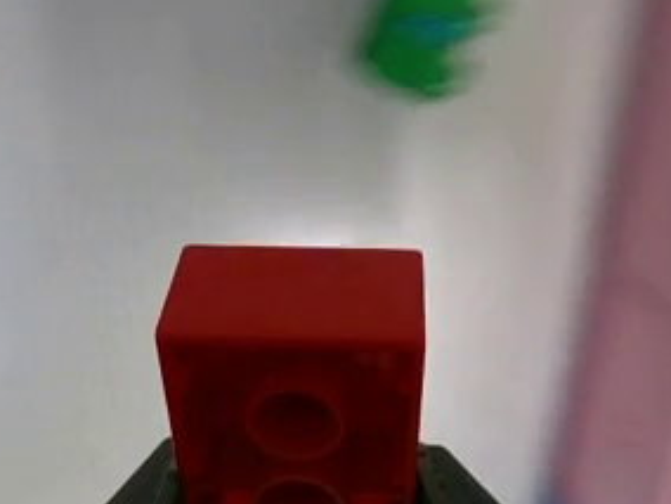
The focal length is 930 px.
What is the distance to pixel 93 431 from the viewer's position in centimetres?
27.1

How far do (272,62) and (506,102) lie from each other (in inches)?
2.46

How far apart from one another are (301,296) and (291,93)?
5.50 inches

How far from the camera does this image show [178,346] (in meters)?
0.111

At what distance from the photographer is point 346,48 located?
244 mm

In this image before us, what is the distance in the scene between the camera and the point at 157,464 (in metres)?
0.127

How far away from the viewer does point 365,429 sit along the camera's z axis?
116 mm

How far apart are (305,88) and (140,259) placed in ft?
0.212

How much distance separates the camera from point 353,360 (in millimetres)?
110

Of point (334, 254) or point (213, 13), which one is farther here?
point (213, 13)

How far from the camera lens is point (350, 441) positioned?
118mm

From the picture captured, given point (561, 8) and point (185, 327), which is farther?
point (561, 8)

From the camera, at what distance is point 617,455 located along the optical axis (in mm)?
252

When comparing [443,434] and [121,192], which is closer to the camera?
[121,192]

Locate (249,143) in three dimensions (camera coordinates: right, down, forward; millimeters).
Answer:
(-23, -29, 250)

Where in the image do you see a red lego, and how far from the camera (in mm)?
(294,339), 109 mm

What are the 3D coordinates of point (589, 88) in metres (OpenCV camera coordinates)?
(0.067, -0.043, 0.251)

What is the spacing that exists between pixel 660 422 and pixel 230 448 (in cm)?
14.3
